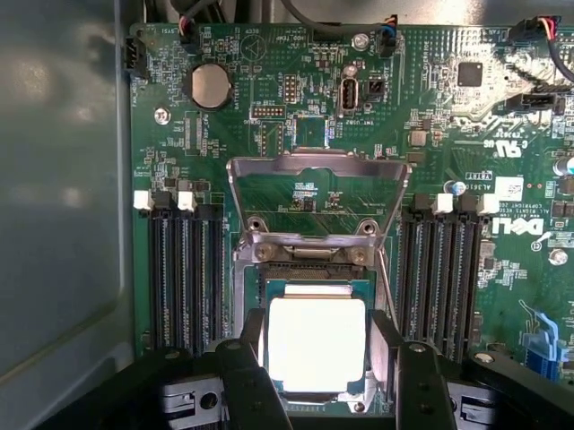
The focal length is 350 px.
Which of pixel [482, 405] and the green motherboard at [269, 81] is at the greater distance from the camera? the green motherboard at [269, 81]
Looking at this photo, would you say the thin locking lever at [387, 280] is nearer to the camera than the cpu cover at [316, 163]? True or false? false
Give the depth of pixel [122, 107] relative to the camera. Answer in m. 0.168 m
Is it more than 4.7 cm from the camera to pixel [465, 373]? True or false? true
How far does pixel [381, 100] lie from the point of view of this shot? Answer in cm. 16.6 cm
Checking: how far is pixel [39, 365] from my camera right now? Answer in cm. 12.1 cm
